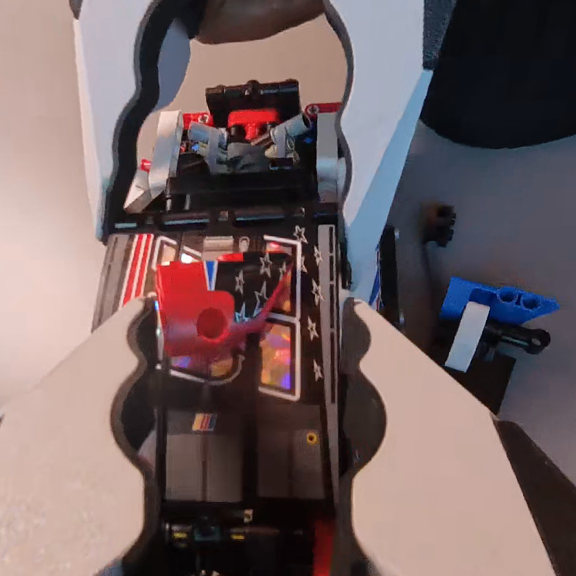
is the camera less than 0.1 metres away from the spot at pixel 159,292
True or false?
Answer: False
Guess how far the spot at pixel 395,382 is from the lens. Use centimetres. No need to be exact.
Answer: It's roughly 10 centimetres from the lens.
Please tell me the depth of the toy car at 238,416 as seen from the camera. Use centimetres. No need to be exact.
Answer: 15 centimetres from the camera.
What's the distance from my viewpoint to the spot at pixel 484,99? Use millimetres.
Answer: Its depth is about 260 millimetres.
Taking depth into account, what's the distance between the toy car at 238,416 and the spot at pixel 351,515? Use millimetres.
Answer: They're about 78 millimetres apart.
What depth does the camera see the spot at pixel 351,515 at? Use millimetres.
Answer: 73 millimetres from the camera.
